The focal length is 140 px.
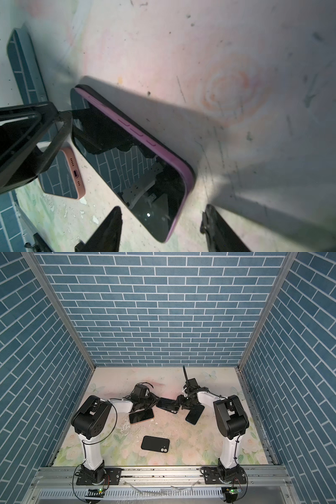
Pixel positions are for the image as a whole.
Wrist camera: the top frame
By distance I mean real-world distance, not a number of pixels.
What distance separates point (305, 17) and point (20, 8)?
30.6 cm

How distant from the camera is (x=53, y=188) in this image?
232 millimetres

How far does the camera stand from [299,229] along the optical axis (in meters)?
0.080

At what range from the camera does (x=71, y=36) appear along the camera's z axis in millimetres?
146

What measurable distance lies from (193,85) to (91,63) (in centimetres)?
10.7

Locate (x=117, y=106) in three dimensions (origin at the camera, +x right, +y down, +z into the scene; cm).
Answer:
(-4.8, -1.7, 13.2)

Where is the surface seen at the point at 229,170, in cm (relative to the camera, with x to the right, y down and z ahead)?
(4.0, 2.7, 9.3)

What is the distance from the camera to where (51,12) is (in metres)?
0.156

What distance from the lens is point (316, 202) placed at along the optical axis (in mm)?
75

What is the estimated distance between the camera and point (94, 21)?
0.414ft

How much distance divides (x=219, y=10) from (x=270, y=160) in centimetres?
8.2

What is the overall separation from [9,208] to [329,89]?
34.56 inches

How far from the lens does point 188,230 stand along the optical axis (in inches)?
4.68

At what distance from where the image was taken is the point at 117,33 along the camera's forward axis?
11.6cm

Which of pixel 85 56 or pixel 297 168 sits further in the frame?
pixel 85 56

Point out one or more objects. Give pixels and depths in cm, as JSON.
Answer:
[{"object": "pink-edged phone", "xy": [63, 174], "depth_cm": 20.3}]

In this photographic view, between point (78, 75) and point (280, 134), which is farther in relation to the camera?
point (78, 75)
